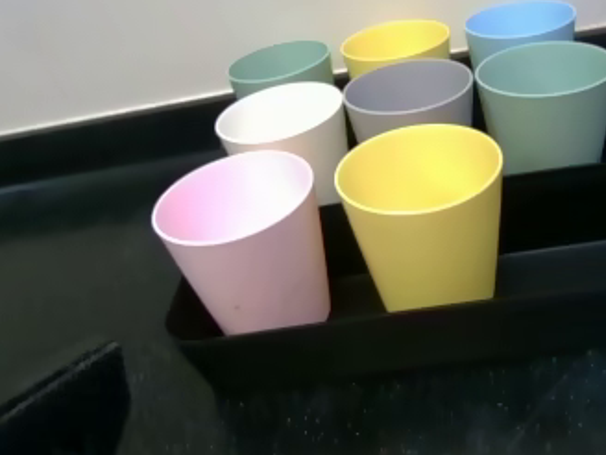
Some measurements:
In a list sorted by decreasing x-coordinate, would an object exactly at the image centre come before or after the yellow cup at (418, 178)?
[1] after
[2] before
[1] after

If a scanner bar swept this photo starting at its right side, which would it pass over sooner, the pink cup at (270, 270) or the yellow cup at (418, 178)?
[1] the yellow cup
[2] the pink cup
[1] the yellow cup

If you slide a card upward over the picture from the bottom, which of the pink cup at (270, 270) or the white cup at (311, 132) disappears sooner?
[1] the pink cup
[2] the white cup
[1] the pink cup

